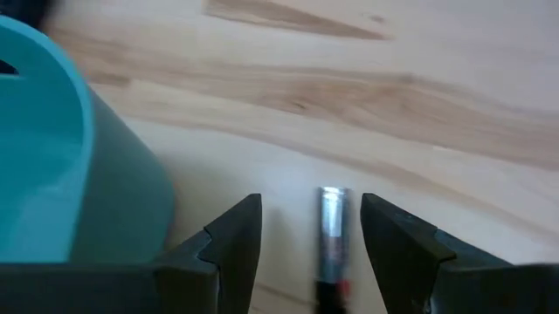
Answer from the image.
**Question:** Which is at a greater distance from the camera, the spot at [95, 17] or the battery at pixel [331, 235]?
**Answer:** the spot at [95, 17]

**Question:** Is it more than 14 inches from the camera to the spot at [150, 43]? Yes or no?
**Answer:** no

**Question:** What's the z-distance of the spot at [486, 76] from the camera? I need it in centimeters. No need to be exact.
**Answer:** 12 centimeters

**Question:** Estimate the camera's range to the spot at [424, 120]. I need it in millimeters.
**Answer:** 122 millimeters

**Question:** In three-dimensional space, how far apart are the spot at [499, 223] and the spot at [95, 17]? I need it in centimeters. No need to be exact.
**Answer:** 24 centimeters

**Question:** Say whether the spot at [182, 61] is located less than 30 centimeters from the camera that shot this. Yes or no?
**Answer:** yes

